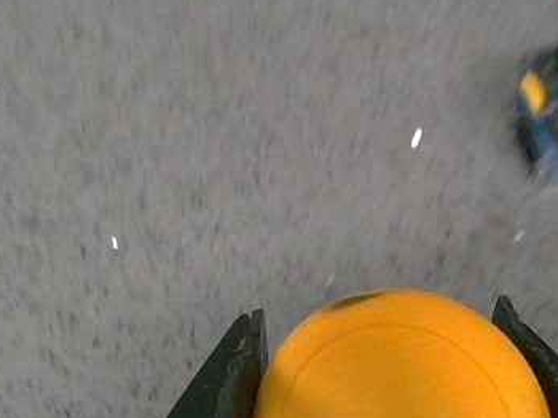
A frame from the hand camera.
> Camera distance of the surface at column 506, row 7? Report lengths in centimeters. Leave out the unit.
24.7
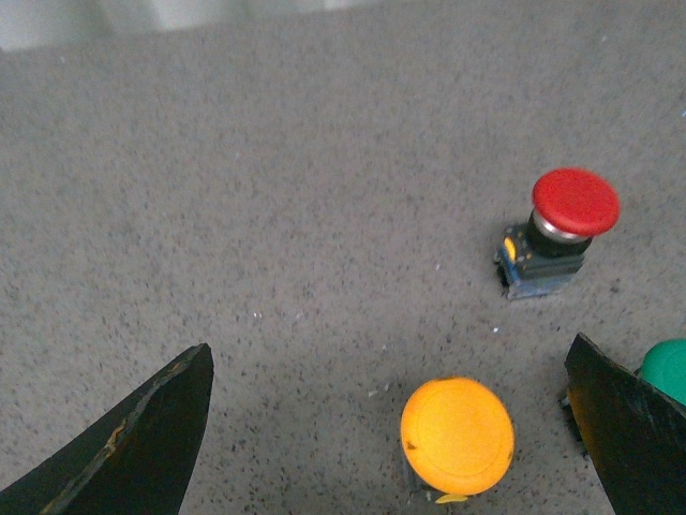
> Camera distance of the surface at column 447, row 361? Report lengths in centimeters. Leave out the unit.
23.1
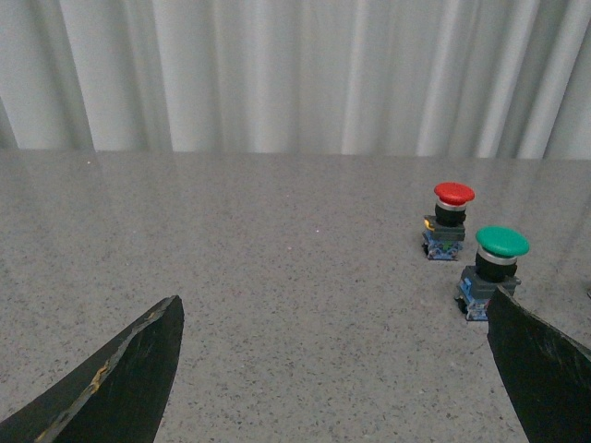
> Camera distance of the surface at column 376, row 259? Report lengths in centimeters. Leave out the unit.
38.8
